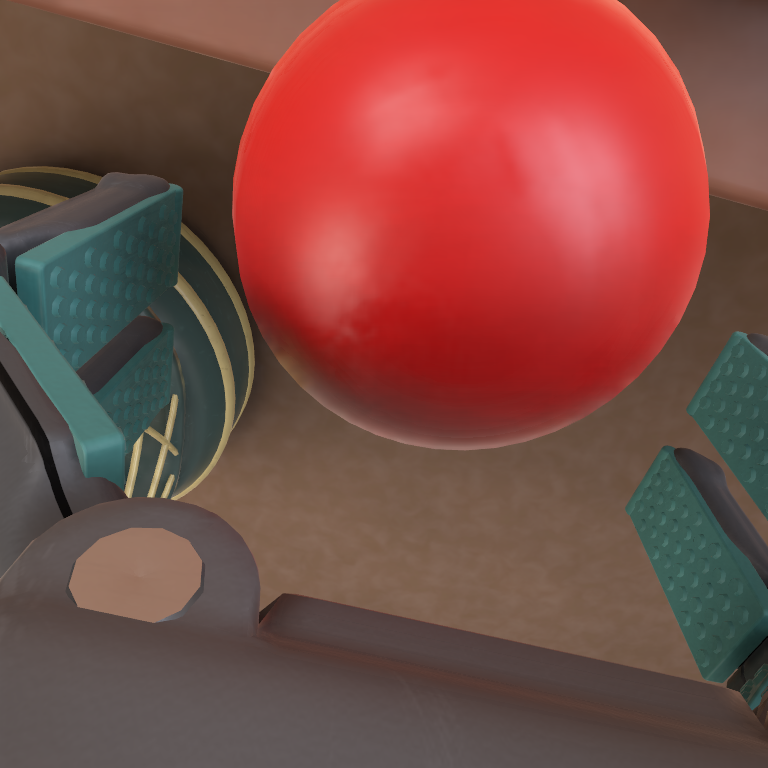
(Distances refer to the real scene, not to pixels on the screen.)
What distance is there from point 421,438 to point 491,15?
0.041 metres

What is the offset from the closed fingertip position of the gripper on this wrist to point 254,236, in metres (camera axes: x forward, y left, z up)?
(-0.072, 0.023, 0.011)

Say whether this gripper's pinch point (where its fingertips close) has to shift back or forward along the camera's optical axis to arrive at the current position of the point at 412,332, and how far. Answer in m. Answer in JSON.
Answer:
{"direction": "back", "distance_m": 0.075}

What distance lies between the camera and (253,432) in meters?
1.108

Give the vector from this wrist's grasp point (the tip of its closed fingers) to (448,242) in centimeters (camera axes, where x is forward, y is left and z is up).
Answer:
(-7.9, 0.5, 0.8)

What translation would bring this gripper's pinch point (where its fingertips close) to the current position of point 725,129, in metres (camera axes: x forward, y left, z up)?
(0.022, -0.077, 0.061)

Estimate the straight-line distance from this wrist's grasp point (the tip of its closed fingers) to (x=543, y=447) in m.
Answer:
0.999

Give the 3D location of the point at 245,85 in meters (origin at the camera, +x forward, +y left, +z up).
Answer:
(0.807, 0.190, 0.410)

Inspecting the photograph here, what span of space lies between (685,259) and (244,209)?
0.042 meters

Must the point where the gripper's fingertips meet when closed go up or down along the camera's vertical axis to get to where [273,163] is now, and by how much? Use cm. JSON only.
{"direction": "up", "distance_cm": 1.6}

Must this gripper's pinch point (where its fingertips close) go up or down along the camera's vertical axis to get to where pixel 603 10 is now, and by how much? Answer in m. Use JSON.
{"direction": "up", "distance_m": 0.028}

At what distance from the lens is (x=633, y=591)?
1253 millimetres

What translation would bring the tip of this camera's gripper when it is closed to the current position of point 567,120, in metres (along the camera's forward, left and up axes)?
(-0.082, -0.004, 0.017)

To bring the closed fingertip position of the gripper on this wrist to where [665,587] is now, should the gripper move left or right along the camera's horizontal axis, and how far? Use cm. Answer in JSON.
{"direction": "right", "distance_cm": 4.8}

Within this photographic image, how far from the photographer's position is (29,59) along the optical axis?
2.655 feet

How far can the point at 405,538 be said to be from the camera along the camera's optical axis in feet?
4.004

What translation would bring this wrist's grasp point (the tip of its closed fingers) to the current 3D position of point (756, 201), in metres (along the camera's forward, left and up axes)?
(0.031, -0.091, 0.046)

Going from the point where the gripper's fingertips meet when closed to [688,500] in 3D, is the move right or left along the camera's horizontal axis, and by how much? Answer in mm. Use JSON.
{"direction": "right", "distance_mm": 52}

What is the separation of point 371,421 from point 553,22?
1.62 inches

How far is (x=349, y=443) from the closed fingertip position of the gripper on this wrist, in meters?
0.987
